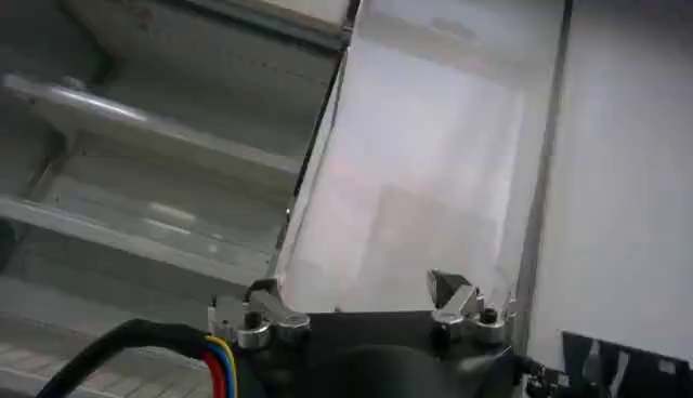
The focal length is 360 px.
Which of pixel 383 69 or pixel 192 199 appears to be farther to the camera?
pixel 383 69

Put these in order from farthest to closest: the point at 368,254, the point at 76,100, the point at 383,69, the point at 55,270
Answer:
1. the point at 383,69
2. the point at 368,254
3. the point at 55,270
4. the point at 76,100

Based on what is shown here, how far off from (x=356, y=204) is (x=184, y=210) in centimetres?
72.2

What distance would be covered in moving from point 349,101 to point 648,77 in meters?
1.769

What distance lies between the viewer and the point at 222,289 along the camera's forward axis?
1.280 meters

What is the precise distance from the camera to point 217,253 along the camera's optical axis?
1318mm

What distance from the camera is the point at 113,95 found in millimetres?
1447

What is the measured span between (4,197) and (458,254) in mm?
1628

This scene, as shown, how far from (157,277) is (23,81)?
28.06 inches

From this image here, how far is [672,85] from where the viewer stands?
6.786ft

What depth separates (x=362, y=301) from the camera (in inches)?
61.41

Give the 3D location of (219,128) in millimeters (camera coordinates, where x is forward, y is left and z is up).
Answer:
(1475, 542, 321)

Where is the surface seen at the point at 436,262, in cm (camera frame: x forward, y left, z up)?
(166.8, -40.0, -26.1)

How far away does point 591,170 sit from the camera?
74.30 inches

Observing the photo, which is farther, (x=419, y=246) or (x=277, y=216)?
(x=419, y=246)

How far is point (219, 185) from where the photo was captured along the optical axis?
55.04 inches

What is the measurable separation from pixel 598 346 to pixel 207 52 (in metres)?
1.899

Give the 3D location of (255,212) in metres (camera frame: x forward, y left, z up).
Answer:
(1.391, 0.371, -0.025)

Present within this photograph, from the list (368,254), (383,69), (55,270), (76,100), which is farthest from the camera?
(383,69)

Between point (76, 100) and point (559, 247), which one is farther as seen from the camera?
point (559, 247)

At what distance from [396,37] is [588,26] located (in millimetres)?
1167

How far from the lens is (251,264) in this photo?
1.321 m

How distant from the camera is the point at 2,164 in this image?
1129 mm
